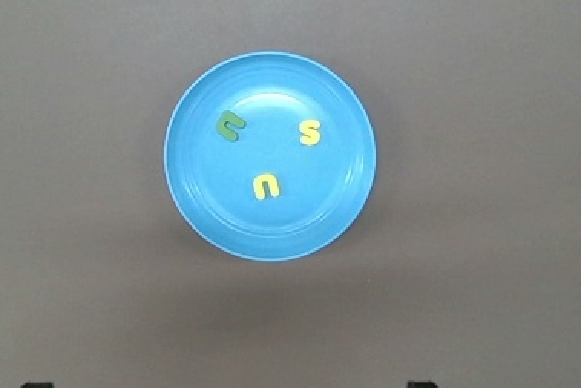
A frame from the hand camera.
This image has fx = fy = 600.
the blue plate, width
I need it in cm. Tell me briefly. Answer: It's about 19.6 cm across.
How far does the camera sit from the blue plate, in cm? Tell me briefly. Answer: 56.9 cm.
